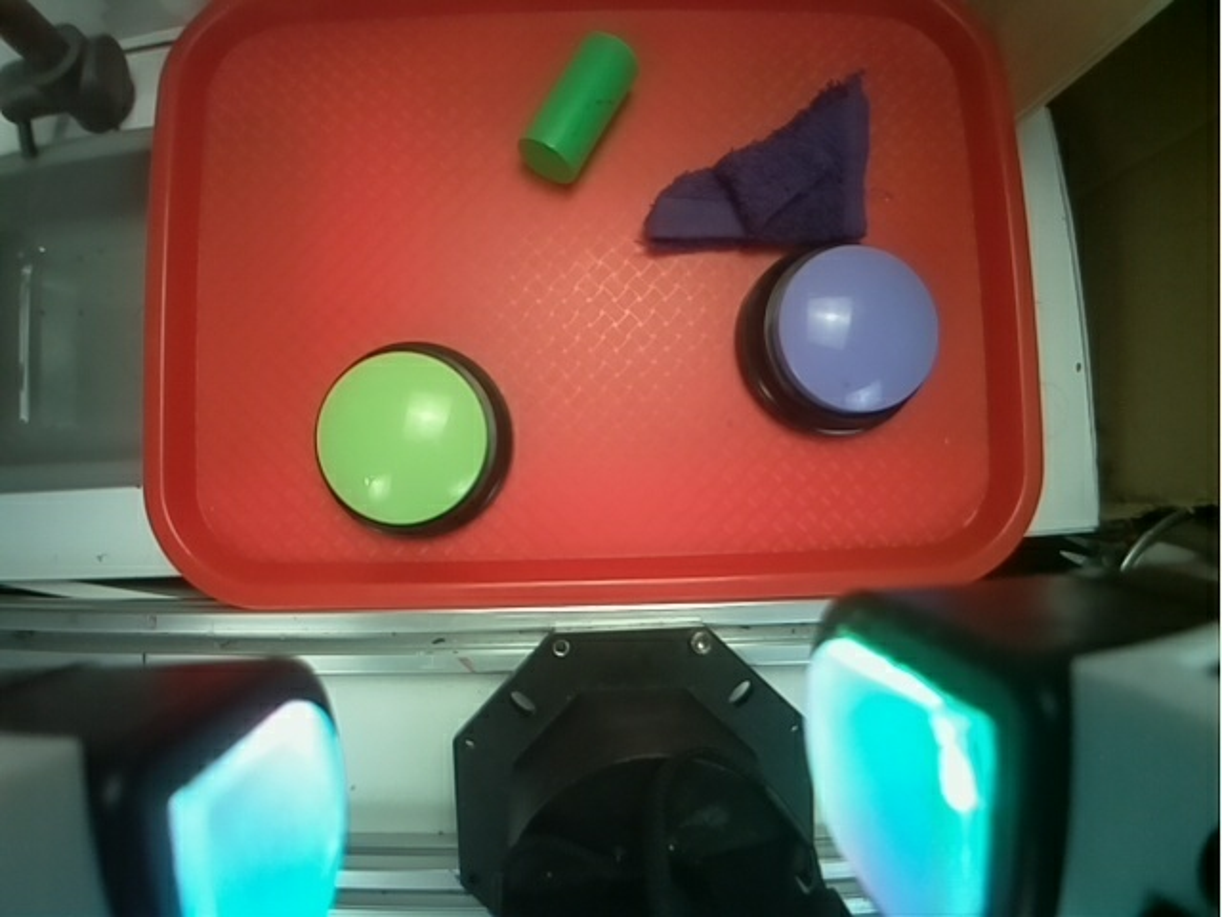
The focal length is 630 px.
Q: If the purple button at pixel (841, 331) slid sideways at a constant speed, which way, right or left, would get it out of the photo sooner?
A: right
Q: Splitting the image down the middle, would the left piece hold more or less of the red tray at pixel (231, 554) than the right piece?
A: more
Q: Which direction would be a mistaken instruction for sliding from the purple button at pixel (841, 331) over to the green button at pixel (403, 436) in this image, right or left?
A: right
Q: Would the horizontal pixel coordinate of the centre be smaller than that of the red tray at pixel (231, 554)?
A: no
